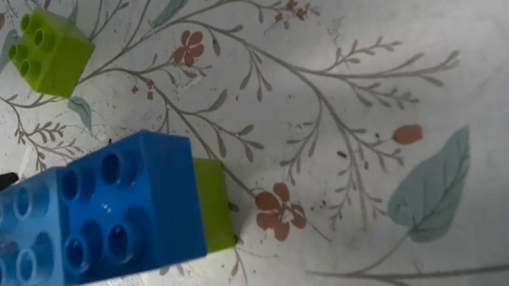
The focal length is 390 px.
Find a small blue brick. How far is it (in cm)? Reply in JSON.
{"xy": [104, 218], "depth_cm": 9.9}
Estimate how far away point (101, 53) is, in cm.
19.9
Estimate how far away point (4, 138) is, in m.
0.236
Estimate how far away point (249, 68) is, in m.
0.151
